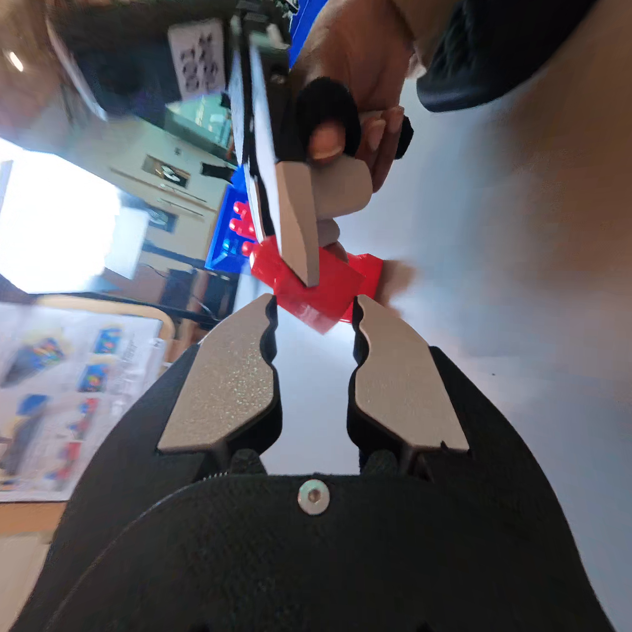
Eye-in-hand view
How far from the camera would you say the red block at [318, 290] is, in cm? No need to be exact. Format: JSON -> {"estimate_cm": 13}
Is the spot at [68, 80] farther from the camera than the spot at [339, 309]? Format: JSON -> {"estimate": true}
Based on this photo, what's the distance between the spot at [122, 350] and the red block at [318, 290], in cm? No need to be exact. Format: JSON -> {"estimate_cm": 48}
